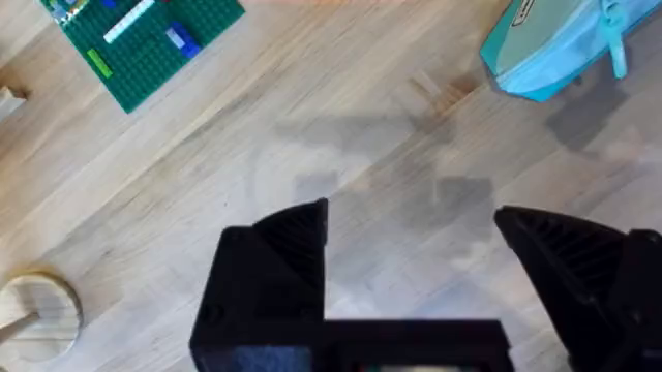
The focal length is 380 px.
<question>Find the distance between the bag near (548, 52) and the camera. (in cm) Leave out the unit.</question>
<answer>27.7</answer>
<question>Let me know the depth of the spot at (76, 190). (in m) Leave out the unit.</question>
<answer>0.404</answer>
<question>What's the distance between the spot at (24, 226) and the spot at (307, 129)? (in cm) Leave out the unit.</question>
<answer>33.1</answer>
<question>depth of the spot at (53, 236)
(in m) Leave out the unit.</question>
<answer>0.410</answer>
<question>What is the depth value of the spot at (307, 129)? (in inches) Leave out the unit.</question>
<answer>14.8</answer>
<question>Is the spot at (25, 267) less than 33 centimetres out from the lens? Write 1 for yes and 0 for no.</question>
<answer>0</answer>
